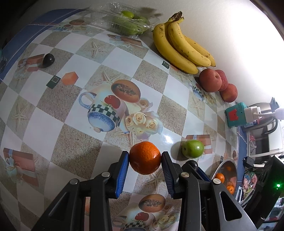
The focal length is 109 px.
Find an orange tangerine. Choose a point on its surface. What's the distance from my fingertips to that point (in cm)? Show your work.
Where the fingertips would meet: pixel (143, 153), depth: about 13.1 cm
Orange tangerine: pixel (145, 157), depth: about 10.8 cm
Forward = object depth - fingertip depth = 10.8 - 13.1 = -2.3 cm
Right of the fingertips: about 0.2 cm
Down from the fingertips: about -0.2 cm
Total distance = sqrt(forward^2 + right^2 + down^2) = sqrt((-2.3)^2 + 0.2^2 + (-0.2)^2) = 2.3 cm
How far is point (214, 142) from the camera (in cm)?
25.3
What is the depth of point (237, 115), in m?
0.276
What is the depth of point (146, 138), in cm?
17.6
